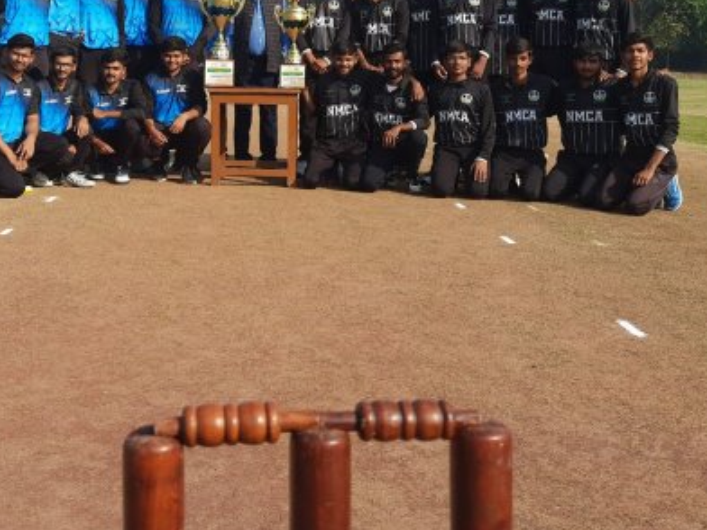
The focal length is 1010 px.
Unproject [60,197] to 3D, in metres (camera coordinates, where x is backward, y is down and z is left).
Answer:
(-9.78, -0.66, 2.90)

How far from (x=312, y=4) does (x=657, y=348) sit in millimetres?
6796

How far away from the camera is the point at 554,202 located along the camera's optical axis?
10454 millimetres

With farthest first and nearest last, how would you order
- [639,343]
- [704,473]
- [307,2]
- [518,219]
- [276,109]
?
1. [276,109]
2. [307,2]
3. [518,219]
4. [639,343]
5. [704,473]

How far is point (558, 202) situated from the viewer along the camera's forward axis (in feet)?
34.4

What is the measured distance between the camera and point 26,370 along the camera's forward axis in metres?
4.79

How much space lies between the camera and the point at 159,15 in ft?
36.5

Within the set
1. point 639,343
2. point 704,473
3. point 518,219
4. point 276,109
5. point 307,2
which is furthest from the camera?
point 276,109

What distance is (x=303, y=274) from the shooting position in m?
6.85

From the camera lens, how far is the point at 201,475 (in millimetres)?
3746

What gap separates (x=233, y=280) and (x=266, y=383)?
2.04 meters

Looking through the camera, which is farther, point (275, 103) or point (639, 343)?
point (275, 103)

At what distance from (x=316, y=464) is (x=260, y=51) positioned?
1012 centimetres

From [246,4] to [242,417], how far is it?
1033cm

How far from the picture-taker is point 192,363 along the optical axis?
4.95 meters

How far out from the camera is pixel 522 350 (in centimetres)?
538

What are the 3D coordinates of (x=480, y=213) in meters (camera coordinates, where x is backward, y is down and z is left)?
(-9.54, -0.49, -1.19)

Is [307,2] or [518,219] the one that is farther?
[307,2]

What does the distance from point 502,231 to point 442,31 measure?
3.16 meters

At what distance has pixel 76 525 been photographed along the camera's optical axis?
3.32 metres

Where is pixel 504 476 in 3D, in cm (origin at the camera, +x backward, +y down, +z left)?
(-172, 35, -25)

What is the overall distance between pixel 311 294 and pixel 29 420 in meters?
2.43
